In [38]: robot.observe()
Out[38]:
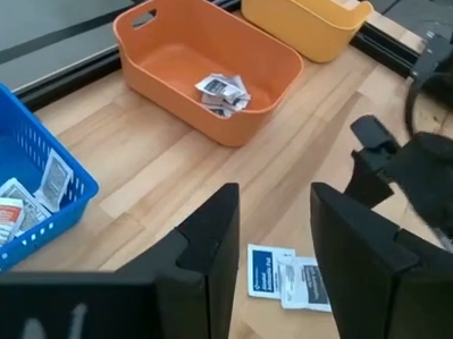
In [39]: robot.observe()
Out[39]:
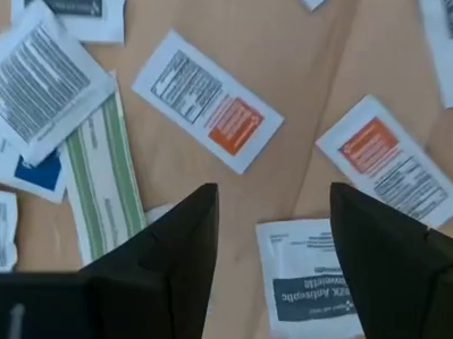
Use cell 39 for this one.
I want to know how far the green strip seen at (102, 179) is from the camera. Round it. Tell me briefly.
It's about 7 inches away.
